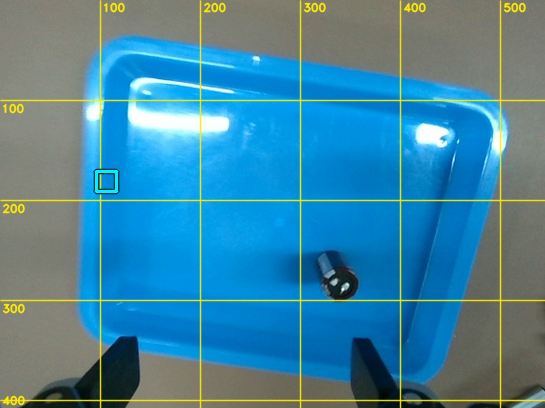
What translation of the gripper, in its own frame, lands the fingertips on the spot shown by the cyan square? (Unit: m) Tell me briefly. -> The fingertips need to go 0.125m to the left, 0.083m up and 0.145m forward.
